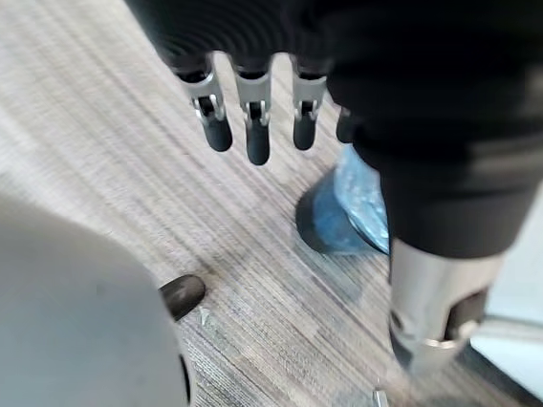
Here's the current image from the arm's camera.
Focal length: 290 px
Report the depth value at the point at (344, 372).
589 millimeters
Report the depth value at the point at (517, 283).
490 millimeters
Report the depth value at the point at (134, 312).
144 millimeters
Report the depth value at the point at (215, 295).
555 millimeters
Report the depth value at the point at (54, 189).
521 millimeters
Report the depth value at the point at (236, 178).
625 millimeters
